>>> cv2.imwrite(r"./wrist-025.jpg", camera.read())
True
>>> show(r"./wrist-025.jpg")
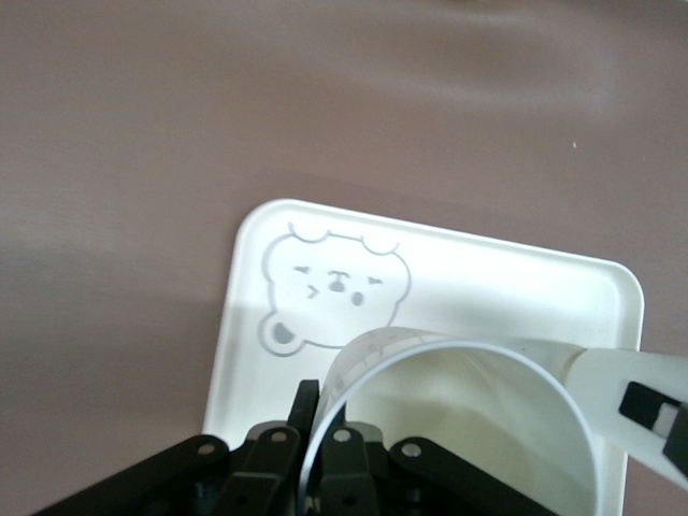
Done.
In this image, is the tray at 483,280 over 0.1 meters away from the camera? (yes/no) Yes.
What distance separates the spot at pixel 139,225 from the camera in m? Approximately 0.268 meters.
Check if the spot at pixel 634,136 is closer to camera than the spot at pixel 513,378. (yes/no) No.
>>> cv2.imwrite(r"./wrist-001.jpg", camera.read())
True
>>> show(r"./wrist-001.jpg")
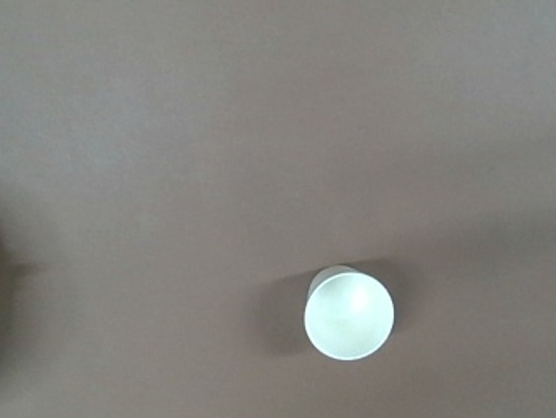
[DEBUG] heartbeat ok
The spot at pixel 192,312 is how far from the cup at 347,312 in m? Approximately 0.162 meters.
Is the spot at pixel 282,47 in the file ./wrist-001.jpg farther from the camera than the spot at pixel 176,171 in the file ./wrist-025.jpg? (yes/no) Yes.
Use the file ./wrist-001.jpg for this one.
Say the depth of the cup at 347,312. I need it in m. Approximately 0.543 meters.
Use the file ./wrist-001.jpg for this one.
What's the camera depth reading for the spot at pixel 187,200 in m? Approximately 0.600 meters.
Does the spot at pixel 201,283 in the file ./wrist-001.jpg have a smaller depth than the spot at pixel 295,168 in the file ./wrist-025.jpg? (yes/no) No.
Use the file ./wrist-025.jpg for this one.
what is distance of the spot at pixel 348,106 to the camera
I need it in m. Approximately 0.296 meters.
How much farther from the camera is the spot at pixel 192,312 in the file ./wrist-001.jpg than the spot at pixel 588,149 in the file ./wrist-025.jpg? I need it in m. 0.283 meters.
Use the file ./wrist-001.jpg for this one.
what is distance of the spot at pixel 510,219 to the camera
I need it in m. Approximately 0.608 meters.
